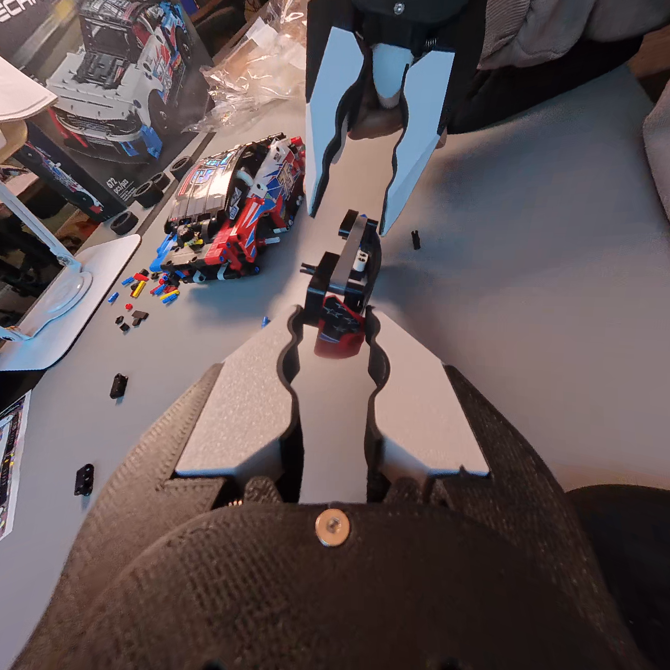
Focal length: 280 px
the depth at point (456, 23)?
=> 156 mm.
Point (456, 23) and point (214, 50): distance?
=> 1053 mm.
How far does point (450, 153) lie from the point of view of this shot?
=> 271 mm.
